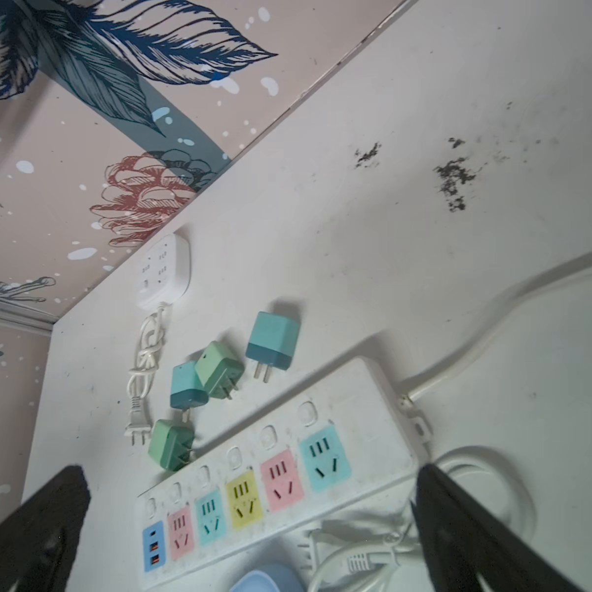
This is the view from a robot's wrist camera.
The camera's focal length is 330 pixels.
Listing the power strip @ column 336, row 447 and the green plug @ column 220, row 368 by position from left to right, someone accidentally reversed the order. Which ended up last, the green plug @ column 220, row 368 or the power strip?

the green plug

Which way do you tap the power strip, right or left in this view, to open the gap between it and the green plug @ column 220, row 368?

right

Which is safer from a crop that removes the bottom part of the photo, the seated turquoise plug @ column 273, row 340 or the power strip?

the seated turquoise plug

